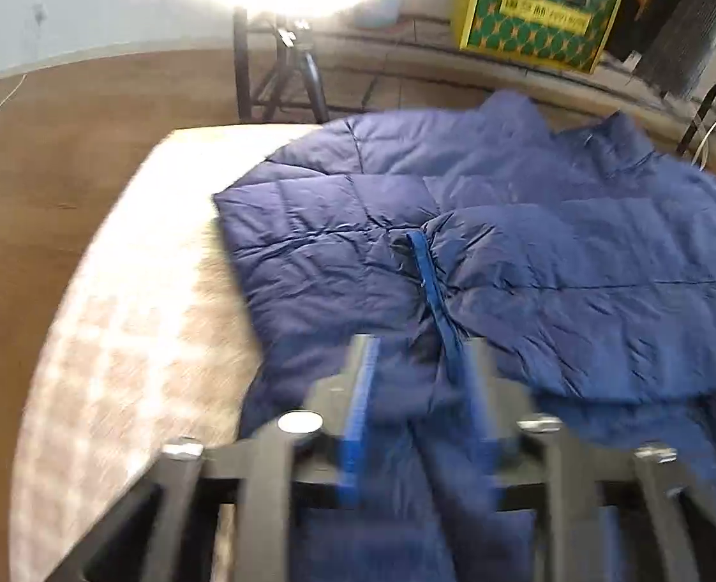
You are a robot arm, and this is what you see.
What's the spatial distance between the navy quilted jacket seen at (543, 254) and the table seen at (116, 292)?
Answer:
About 33 centimetres.
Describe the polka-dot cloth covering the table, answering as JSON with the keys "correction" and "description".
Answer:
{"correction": "The cloth is not polka-dot; it has a checked pattern.", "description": "A pale cloth with beige and white checks"}
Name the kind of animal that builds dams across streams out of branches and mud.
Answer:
A beaver
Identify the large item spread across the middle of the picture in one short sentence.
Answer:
It is a quilted, puffy navy jacket.
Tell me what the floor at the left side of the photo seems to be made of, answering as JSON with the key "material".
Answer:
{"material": "wood or wood-look flooring"}
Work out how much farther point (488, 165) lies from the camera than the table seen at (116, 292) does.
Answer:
About 5 centimetres.
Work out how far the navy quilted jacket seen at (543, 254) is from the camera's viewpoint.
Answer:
About 26 centimetres.
